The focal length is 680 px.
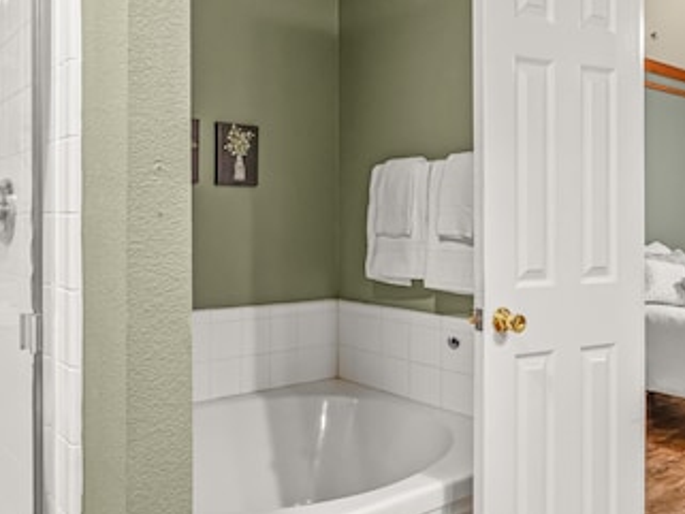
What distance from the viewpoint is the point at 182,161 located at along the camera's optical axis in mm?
1130

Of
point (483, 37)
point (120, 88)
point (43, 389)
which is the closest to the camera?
point (120, 88)

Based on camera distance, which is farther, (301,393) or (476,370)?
(301,393)

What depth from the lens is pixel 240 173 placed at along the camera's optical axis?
9.11 feet

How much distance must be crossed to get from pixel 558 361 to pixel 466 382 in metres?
0.57

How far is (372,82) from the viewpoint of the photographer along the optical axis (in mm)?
3004

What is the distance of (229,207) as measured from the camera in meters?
2.77

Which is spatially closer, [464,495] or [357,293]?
[464,495]

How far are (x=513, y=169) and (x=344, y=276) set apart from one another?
1.31 meters

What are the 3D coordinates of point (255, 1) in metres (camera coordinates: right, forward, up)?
(-0.38, 2.81, 1.09)

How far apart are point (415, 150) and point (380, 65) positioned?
0.43 metres

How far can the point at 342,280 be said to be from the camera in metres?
3.17

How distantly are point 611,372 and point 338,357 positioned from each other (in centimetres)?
125

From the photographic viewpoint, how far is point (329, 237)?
125 inches

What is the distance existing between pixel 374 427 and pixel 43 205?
1794 millimetres

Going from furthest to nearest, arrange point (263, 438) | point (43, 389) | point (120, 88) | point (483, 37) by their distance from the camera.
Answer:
point (263, 438) > point (483, 37) > point (43, 389) > point (120, 88)

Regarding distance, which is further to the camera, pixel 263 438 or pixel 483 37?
pixel 263 438

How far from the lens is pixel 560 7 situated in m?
2.07

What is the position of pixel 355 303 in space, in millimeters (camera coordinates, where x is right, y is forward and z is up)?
(41, 3089, -207)

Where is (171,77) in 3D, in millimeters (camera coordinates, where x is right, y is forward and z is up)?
(-289, 1099, 303)

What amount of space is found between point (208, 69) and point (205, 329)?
106 cm

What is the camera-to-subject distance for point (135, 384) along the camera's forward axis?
1088 millimetres

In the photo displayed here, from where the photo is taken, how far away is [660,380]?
4193 mm
